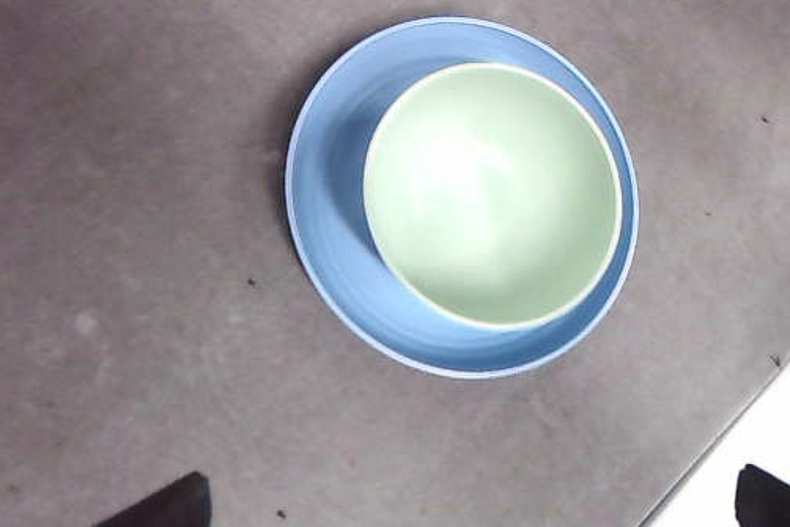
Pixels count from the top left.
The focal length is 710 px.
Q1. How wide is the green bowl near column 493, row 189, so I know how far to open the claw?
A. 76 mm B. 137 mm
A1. B

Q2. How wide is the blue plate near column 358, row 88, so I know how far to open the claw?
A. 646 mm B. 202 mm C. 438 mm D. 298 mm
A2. B

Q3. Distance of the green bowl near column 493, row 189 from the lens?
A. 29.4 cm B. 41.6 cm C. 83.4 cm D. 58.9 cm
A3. B

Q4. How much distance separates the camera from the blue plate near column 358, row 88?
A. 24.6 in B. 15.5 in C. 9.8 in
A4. B

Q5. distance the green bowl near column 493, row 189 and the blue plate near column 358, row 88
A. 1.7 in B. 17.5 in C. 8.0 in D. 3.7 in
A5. D

